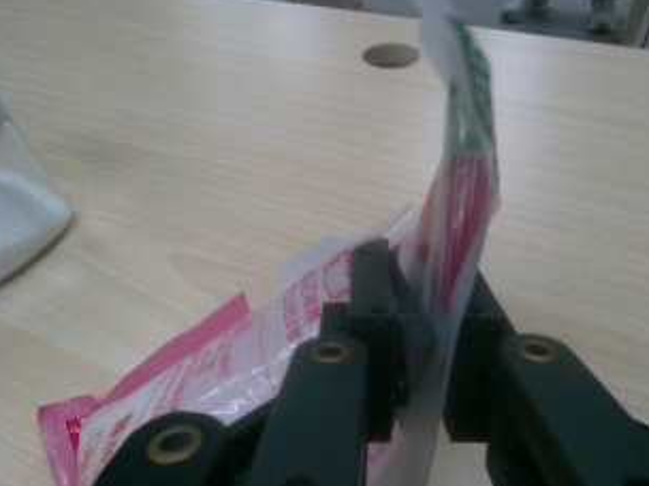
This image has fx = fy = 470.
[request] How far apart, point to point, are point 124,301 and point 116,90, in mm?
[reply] 231 millimetres
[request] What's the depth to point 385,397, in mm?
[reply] 75 millimetres
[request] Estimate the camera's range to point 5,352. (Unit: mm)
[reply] 224 millimetres
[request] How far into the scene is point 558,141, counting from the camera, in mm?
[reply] 295 millimetres
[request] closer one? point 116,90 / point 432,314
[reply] point 432,314
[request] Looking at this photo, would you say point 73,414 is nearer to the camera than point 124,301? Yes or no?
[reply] yes
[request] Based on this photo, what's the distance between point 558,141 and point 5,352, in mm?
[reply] 331 millimetres
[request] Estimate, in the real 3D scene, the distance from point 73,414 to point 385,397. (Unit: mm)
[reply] 158 millimetres
